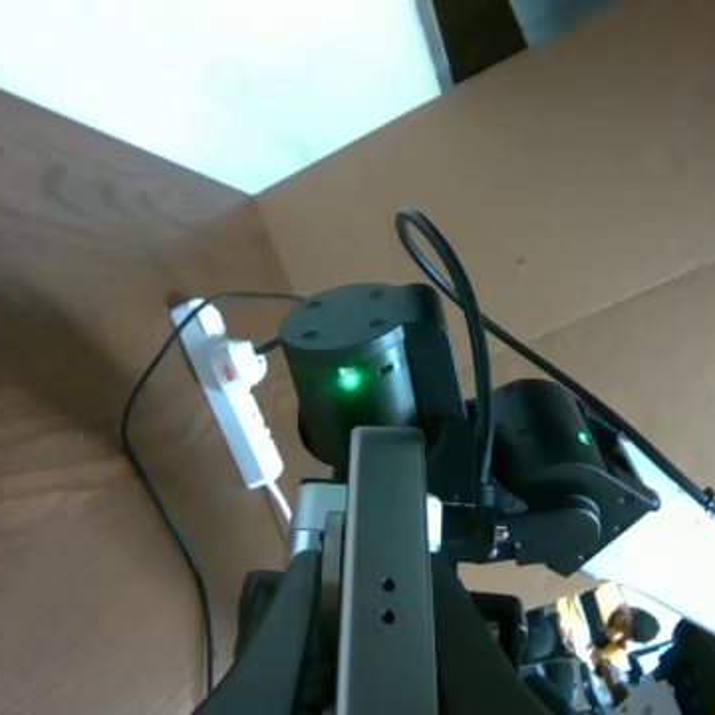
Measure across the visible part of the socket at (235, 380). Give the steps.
Real span ≈ 19.9 cm
Opposite edges: (204, 309), (279, 476)
Span in the image = √((279 - 204)² + (476 - 309)²) = 183 px
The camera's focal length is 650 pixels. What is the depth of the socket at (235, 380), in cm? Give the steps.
Depth = focal length · real span / span in the image = 650 · 19.9 / 183 = 70.7 cm
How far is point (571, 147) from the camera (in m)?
0.978
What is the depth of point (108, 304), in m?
0.585
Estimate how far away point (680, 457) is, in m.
0.974
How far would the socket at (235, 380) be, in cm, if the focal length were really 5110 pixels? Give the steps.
Depth = focal length · real span / span in the image = 5110 · 19.9 / 183 = 555.7 cm
